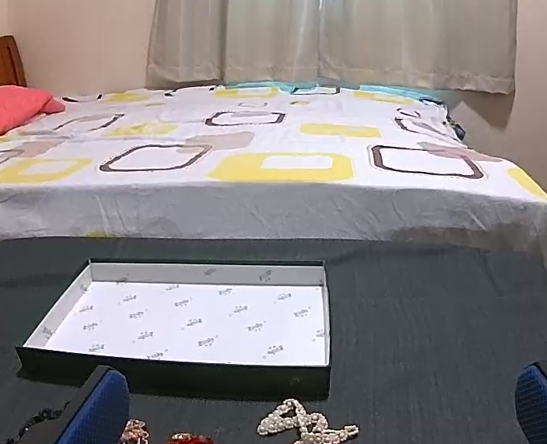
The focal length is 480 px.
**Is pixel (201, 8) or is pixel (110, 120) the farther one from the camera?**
pixel (201, 8)

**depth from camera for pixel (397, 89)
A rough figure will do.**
2.0 metres

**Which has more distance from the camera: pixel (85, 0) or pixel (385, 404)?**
pixel (85, 0)

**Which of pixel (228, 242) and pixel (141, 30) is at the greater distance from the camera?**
pixel (141, 30)

